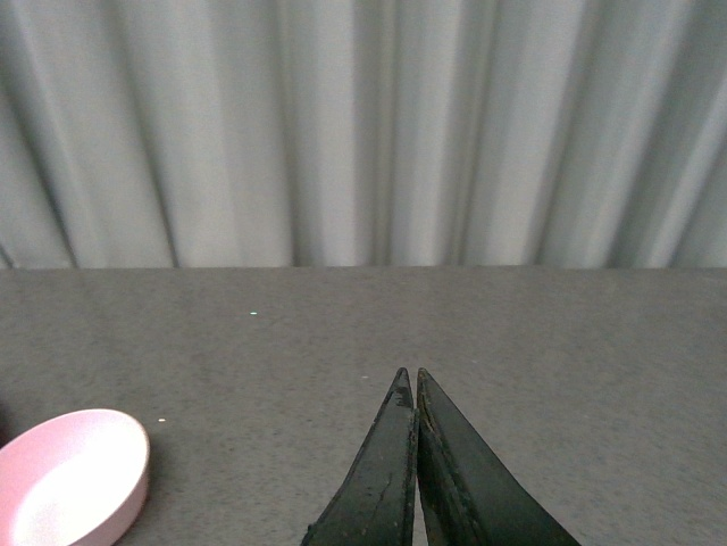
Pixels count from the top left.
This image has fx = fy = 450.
Measured from the camera, the closer of point (95,26) and point (270,208) is point (95,26).
Of point (117,344) and point (199,231), the one farther from the camera is point (199,231).
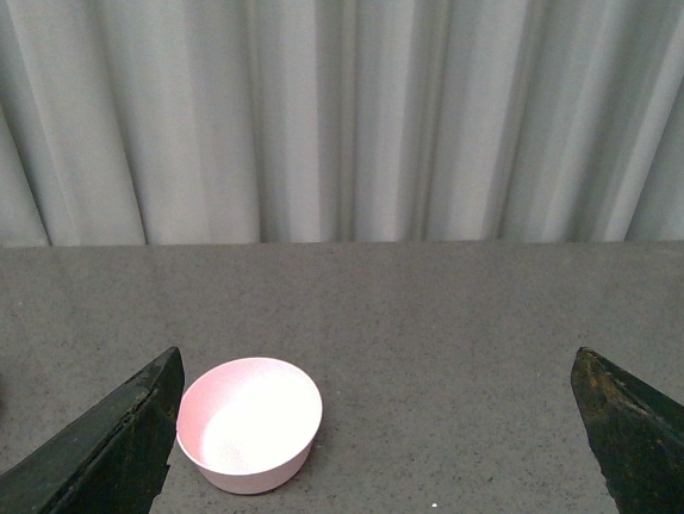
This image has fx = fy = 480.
Measured from the camera, the closer of point (617,468) and point (284,364) is point (617,468).
Of point (473,481) and point (504,290), the one farther from the camera is point (504,290).
